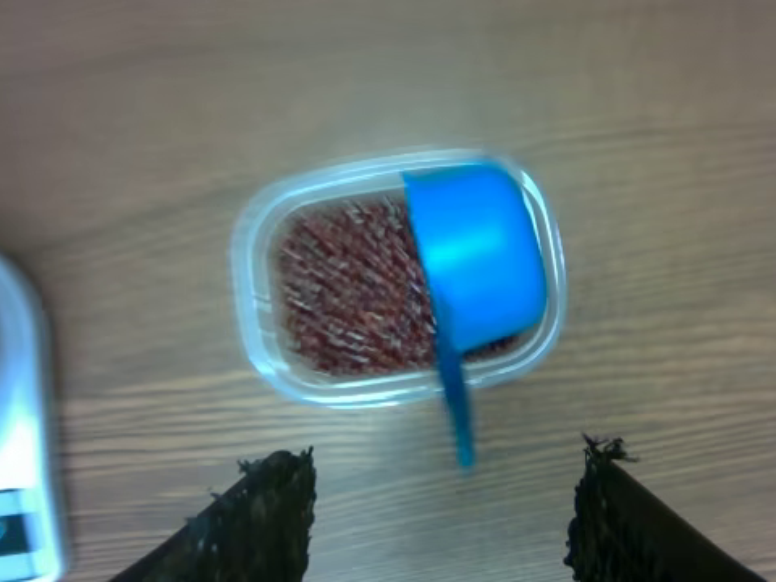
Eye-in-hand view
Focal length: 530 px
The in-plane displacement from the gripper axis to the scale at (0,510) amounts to 262 millimeters to the left and 170 millimeters down.
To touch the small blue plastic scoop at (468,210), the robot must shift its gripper 6 millimeters to the right, 11 millimeters up and 137 millimeters forward.
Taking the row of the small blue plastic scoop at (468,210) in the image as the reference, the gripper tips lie below it.
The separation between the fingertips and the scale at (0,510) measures 345 millimeters.
